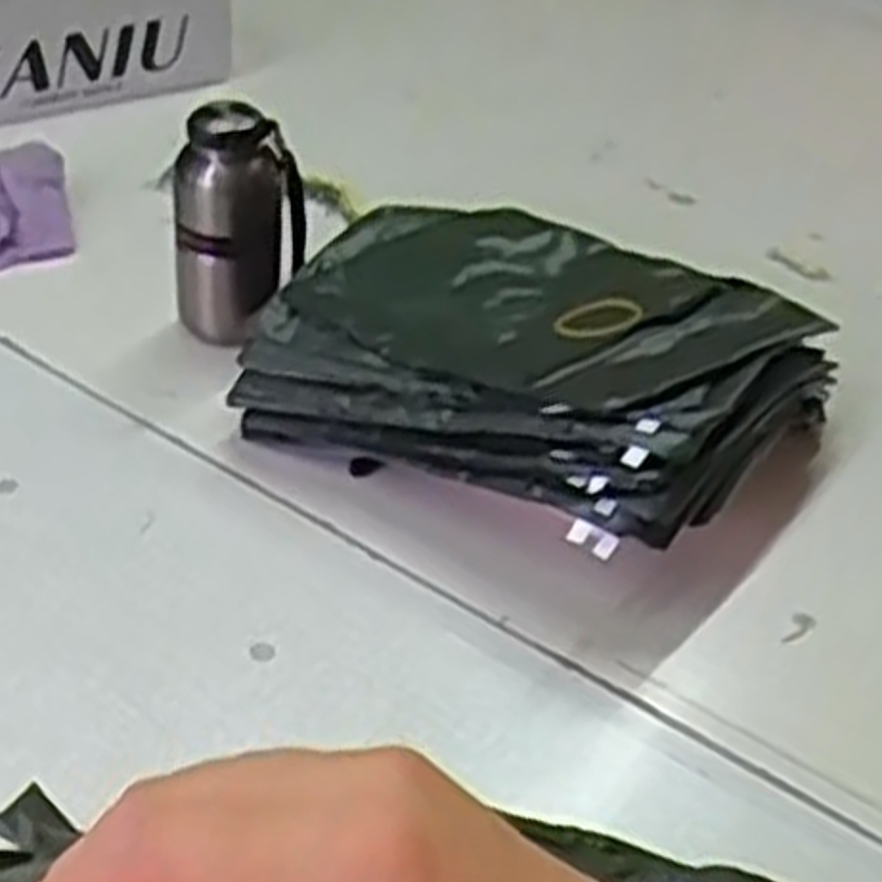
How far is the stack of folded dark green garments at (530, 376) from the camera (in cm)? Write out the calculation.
Edges: (292, 276), (822, 422)
Physical size ≈ 37.1 cm
Apparent size = sqrt((822 - 292)^2 + (422 - 276)^2) = 550 px
Focal length ≈ 1400 px
Depth = focal length * physical size / apparent size = 1400 * 37.1 / 550 = 94.4 cm
